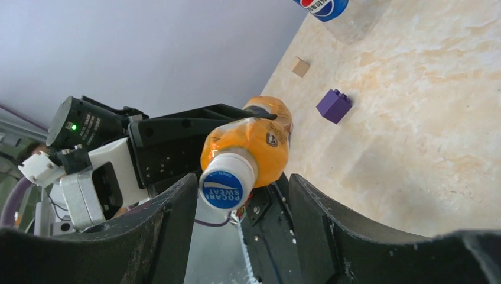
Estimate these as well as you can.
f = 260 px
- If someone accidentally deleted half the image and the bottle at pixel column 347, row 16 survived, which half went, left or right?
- left
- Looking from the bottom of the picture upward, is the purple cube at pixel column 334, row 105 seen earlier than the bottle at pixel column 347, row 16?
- yes
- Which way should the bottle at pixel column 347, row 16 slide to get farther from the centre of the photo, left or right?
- right
